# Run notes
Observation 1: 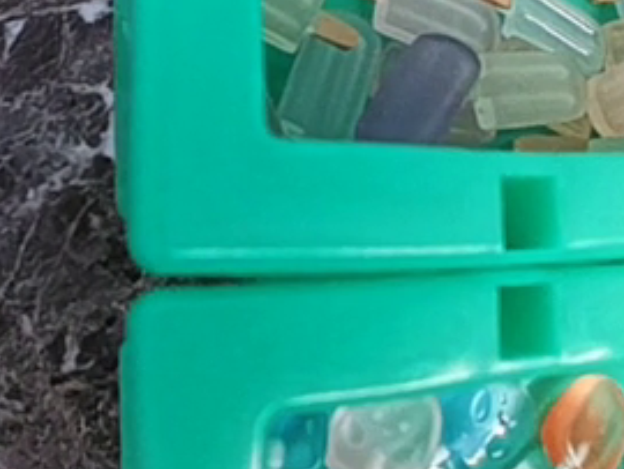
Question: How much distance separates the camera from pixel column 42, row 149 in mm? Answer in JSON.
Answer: {"result_mm": 197}

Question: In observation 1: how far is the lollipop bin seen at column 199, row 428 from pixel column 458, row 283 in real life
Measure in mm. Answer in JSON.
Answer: {"result_mm": 26}

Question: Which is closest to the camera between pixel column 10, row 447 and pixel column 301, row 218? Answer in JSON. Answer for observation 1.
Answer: {"result": "pixel column 301, row 218"}

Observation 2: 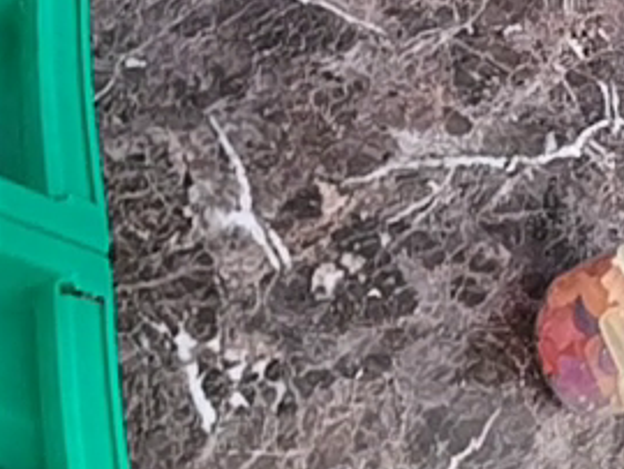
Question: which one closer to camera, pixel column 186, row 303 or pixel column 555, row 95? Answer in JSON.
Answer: {"result": "pixel column 186, row 303"}

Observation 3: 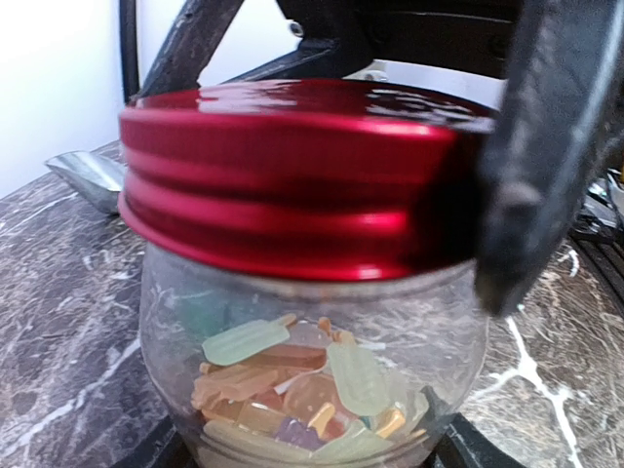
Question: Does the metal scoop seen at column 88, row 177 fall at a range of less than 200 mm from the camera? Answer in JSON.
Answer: {"result": false}

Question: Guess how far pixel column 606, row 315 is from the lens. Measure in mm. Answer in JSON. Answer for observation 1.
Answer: {"result_mm": 76}

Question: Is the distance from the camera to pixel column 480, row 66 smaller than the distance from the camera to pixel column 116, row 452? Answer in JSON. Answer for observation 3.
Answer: {"result": true}

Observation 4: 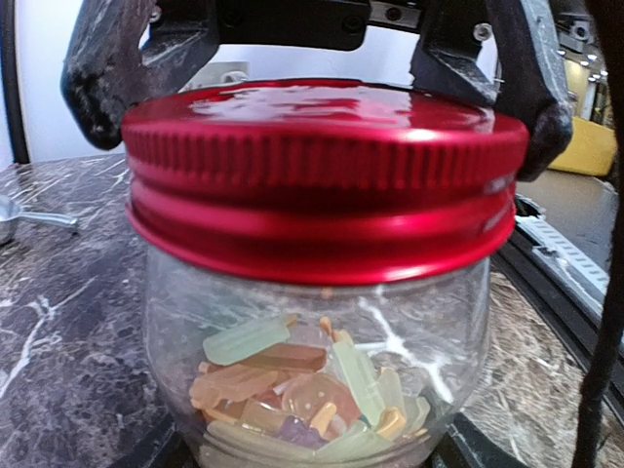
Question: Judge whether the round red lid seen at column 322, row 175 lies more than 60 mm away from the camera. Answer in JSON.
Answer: {"result": false}

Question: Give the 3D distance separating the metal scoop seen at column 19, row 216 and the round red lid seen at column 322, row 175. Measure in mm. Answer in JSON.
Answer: {"result_mm": 334}

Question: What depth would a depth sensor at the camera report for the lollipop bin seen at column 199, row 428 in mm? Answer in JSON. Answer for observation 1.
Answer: {"result_mm": 61}

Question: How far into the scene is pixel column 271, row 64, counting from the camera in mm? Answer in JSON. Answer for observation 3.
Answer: {"result_mm": 92}

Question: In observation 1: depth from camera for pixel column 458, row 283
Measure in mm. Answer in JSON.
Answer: {"result_mm": 70}

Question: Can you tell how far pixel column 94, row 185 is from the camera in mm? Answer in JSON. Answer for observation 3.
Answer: {"result_mm": 258}

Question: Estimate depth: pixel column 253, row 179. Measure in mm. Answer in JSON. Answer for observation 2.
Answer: {"result_mm": 330}

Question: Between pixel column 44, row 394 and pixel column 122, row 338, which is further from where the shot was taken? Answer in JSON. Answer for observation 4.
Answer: {"result": "pixel column 122, row 338"}

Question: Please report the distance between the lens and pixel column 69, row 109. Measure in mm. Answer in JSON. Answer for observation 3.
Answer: {"result_mm": 467}

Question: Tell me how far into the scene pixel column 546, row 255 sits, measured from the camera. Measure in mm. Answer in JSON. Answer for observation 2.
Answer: {"result_mm": 380}

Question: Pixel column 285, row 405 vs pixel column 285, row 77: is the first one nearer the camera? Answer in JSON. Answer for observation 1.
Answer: {"result": true}

